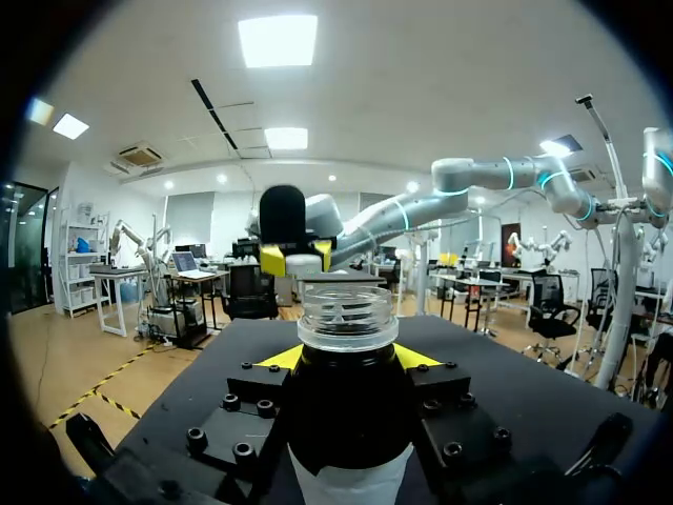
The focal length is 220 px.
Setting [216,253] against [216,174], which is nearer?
[216,174]

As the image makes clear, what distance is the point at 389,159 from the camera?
3168mm

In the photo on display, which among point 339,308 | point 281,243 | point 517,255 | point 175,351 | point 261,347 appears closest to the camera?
point 339,308

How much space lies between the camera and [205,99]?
1501 millimetres

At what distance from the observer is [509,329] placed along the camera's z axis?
2630 millimetres

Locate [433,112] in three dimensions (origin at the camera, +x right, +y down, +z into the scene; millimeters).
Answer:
(942, -1545, 1825)

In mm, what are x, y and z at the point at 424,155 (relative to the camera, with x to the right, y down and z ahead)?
(1185, -1535, 2880)

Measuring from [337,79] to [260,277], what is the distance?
2.076 meters

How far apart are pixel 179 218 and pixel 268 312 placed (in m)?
3.867

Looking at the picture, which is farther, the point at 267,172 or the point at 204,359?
the point at 267,172

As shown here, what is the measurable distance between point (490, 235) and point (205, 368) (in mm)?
5671

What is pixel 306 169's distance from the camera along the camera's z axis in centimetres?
347.2

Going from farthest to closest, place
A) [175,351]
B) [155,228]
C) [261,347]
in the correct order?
1. [155,228]
2. [175,351]
3. [261,347]

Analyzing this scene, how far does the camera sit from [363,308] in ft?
0.301

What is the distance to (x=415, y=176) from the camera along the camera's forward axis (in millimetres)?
3433

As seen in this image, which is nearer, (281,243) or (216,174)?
(281,243)

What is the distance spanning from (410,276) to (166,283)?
158.83 inches

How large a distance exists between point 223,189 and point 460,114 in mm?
4665

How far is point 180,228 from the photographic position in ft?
13.450

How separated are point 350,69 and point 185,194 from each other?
4.650 m

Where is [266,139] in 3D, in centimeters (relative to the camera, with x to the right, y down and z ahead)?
(-104.5, -162.5, 257.8)

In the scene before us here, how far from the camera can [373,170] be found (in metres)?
3.377

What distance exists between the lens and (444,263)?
4.474m
